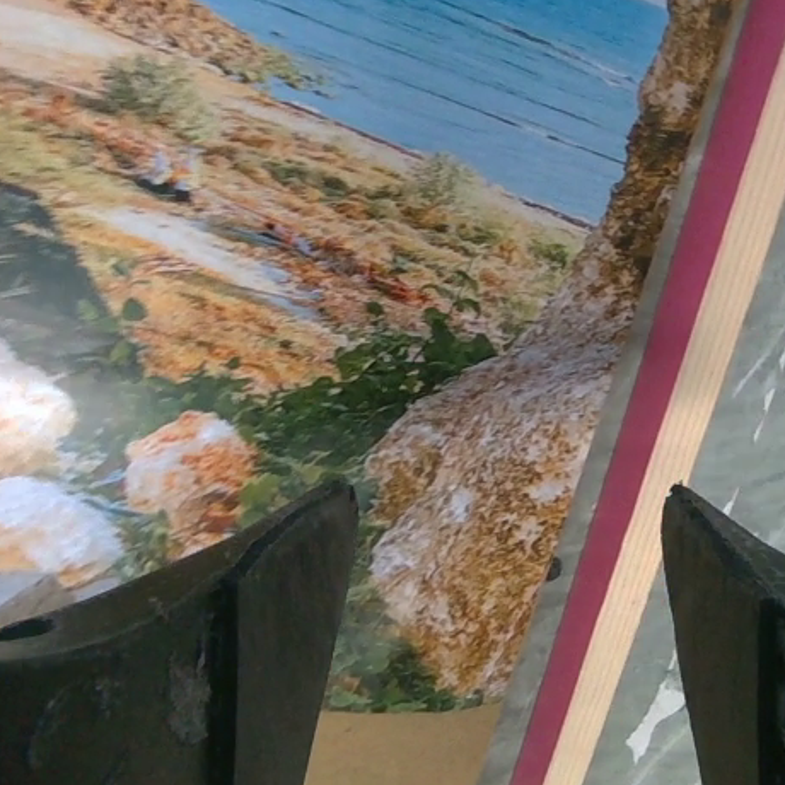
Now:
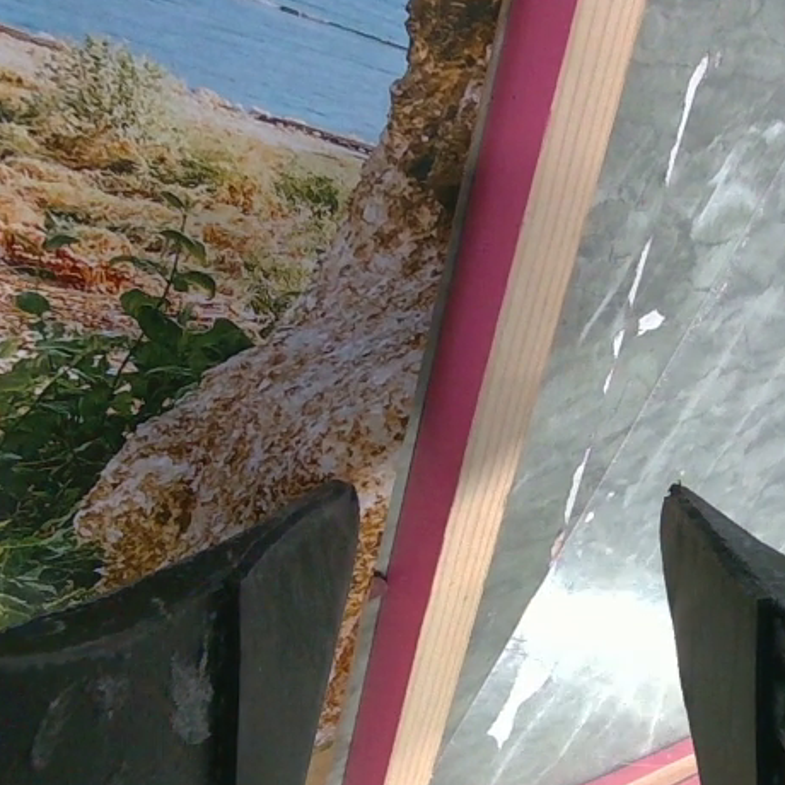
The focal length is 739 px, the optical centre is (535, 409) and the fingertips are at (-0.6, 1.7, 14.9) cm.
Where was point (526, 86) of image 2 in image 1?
[713, 191]
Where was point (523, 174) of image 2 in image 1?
[706, 255]
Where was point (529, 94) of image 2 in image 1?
[715, 197]
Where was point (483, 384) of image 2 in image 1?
[665, 413]
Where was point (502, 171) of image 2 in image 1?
[683, 248]
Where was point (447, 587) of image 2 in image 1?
[621, 587]
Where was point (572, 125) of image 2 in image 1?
[746, 221]
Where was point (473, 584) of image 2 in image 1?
[641, 589]
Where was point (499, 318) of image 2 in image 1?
[681, 362]
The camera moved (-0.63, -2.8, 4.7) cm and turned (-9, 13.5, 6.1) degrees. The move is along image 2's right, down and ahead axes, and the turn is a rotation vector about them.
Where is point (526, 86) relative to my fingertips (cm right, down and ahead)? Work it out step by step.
In image 1: (713, 191)
Lens distortion: small
Corrected for the turn = (713, 191) rotated by (9, -13.5, -6.1) degrees = (510, 55)
Parallax in y = 55 - 86 = -31 px
Pixels from centre = 55 - 409 = -354 px
Depth = (focal length × move down - pixels from centre × move ahead) / parallax = (739 × (-2.8) - (-354) × 4.7) / (-31) = (-2069.2 - (-1663.8)) / (-31) = -405.4 / (-31) = 13.1 cm
Right of the camera = (x - centre x) × depth / focal length = (526 - 535) × 13.1 / 739 = -0.2 cm
Down from the camera = (y - centre y) × depth / focal length = (86 - 409) × 13.1 / 739 = -5.7 cm
Offset = (right, down, depth) - fingertips = (-0.2, -5.7, 13.1) - (-0.6, 1.7, 14.9) = (0.4, -7.4, -1.8) cm
Would closing now pinch that exact spot? no
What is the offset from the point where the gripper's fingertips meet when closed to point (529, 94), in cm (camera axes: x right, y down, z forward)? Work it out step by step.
In image 1: (715, 197)
Lens distortion: small
Corrected for the turn = (715, 197) rotated by (9, -13.5, -6.1) degrees = (512, 62)
Parallax in y = 62 - 94 = -32 px
Pixels from centre = 62 - 409 = -347 px
Depth = (focal length × move down - pixels from centre × move ahead) / parallax = (739 × (-2.8) - (-347) × 4.7) / (-32) = (-2069.2 - (-1630.9)) / (-32) = -438.3 / (-32) = 13.7 cm
Right of the camera = (x - centre x) × depth / focal length = (529 - 535) × 13.7 / 739 = -0.1 cm
Down from the camera = (y - centre y) × depth / focal length = (94 - 409) × 13.7 / 739 = -5.8 cm
Offset = (right, down, depth) - fingertips = (-0.1, -5.8, 13.7) - (-0.6, 1.7, 14.9) = (0.5, -7.5, -1.2) cm
Would closing now pinch that exact spot? no
